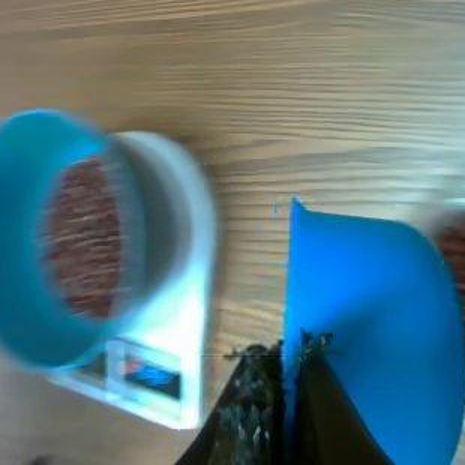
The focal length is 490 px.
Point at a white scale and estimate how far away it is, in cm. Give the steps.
Location: (141, 377)
Opposite edges: (122, 409), (188, 155)
Span in the image = √((188 − 122)² + (409 − 155)²) = 262 px
True span ≈ 21.4 cm
Distance = focal length × true span / span in the image = 490 × 21.4 / 262 = 40.0 cm
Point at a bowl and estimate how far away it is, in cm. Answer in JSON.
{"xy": [41, 140], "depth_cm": 34.9}
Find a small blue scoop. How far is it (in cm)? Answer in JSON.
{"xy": [395, 351], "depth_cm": 10.1}
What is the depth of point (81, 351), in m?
0.318
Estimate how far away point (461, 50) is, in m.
0.306
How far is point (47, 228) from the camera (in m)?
0.381
